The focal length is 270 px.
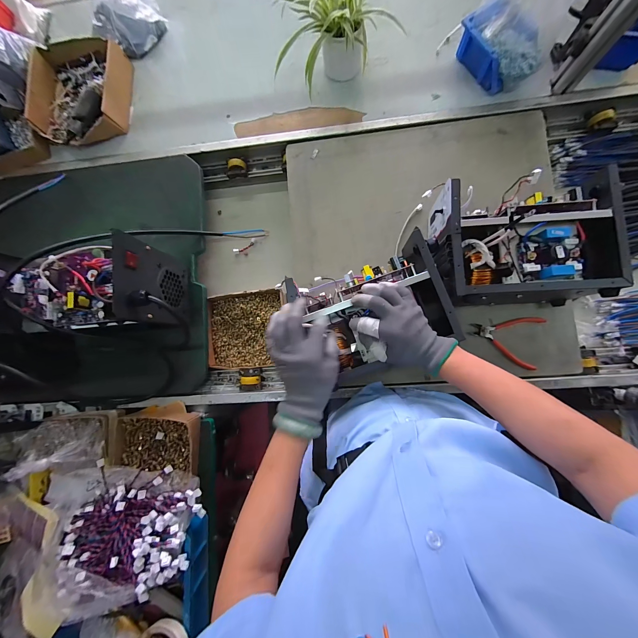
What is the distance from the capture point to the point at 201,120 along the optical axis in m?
0.692

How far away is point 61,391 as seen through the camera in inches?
25.27

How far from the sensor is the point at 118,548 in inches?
19.83

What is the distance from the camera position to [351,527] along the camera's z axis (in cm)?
21.5

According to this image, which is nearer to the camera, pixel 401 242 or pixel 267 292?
pixel 401 242

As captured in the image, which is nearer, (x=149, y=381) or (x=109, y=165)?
(x=149, y=381)

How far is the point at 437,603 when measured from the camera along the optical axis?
154 mm

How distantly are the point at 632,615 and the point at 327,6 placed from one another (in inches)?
35.76

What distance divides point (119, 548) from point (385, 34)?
127.1 centimetres

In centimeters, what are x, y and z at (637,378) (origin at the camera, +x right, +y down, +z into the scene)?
(63.2, 11.7, 53.4)

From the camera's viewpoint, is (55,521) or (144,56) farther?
(144,56)

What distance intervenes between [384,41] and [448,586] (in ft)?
3.246

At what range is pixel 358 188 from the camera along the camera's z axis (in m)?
0.646

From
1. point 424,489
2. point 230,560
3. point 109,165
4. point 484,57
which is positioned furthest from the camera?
point 109,165

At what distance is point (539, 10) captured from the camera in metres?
0.545

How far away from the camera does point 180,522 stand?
52.8 centimetres

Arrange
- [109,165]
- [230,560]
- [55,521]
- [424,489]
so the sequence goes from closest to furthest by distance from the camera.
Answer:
[424,489]
[230,560]
[55,521]
[109,165]

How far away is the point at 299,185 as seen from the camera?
66.0 centimetres

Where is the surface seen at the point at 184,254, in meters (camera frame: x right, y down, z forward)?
(-0.320, -0.155, 0.643)

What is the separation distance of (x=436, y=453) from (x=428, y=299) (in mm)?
288

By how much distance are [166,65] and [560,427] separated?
3.830ft

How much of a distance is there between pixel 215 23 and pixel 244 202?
1.606 ft

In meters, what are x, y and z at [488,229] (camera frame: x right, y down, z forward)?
(0.324, -0.170, 0.516)
